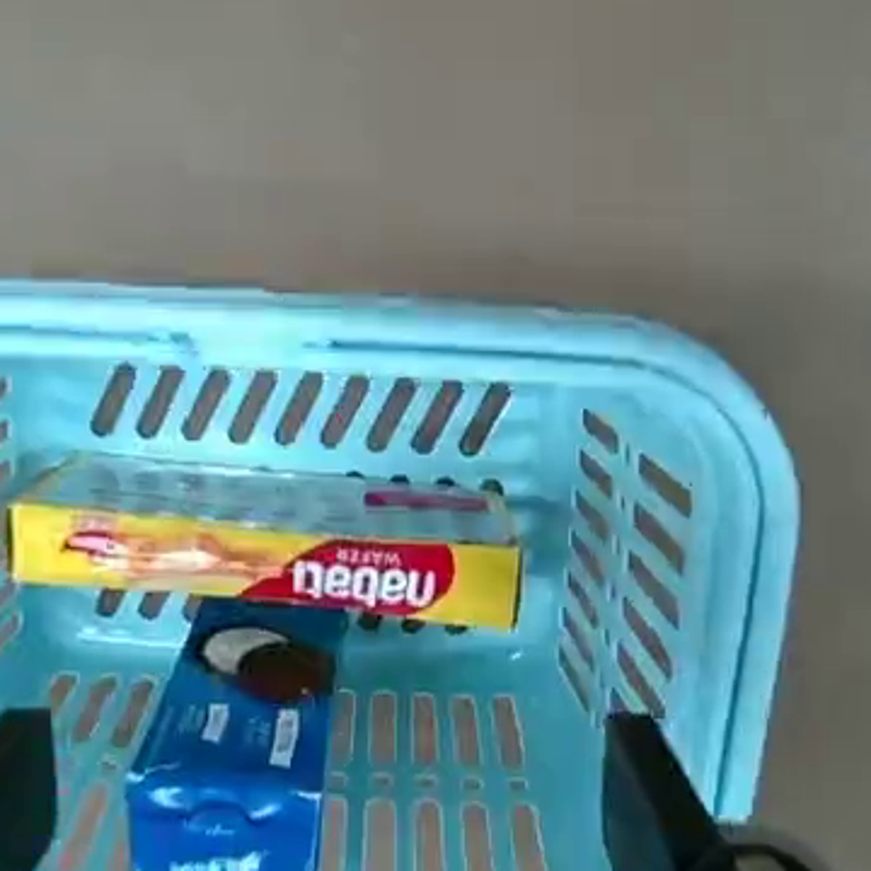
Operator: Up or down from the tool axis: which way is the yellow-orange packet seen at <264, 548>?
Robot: It's down in the gripper's frame.
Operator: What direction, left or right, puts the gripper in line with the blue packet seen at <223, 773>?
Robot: Left, I think.
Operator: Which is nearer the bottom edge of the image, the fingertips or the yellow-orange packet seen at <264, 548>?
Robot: The fingertips are nearer the bottom of the image than the yellow-orange packet seen at <264, 548>.
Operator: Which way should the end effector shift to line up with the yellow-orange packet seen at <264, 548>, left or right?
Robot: Pretty sure it's left.
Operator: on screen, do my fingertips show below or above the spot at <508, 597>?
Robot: In the camera image, the fingertips are below the spot at <508, 597>.
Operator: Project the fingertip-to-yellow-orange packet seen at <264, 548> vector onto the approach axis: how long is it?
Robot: Estimated 19.8 cm.
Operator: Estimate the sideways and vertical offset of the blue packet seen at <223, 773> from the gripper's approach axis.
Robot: You'd move 4.5 cm left and 7.9 cm down.
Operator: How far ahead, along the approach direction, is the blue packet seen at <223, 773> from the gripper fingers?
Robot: Close to 13.2 cm.
